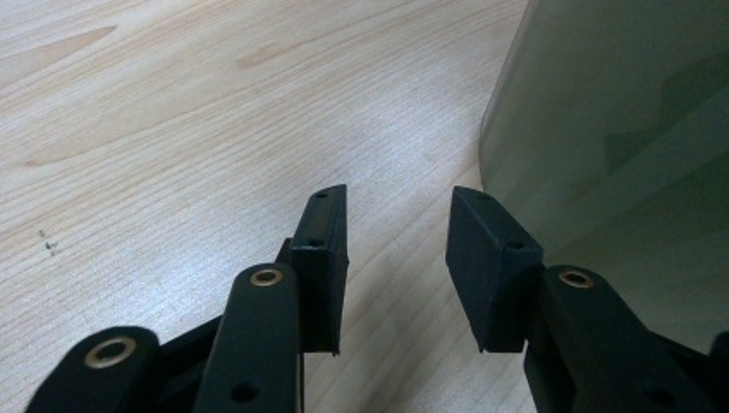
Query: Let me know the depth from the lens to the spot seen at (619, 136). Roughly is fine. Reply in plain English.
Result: Somewhere near 7 centimetres.
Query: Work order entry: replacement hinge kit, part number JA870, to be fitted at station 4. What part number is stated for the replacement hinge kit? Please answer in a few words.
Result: JA870
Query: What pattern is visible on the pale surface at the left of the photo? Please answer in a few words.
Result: Streaky wood grain
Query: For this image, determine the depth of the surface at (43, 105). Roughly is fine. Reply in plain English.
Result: Looks like 15 centimetres.
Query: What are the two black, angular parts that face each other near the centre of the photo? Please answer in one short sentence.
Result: They are the jaws of a gripper.
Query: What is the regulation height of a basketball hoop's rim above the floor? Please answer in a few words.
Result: 10 feet (about 3.05 metres)
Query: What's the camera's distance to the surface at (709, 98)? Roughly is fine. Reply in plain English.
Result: Its depth is about 5 centimetres.
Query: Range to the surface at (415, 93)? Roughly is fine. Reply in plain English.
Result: Depth: 17 centimetres.
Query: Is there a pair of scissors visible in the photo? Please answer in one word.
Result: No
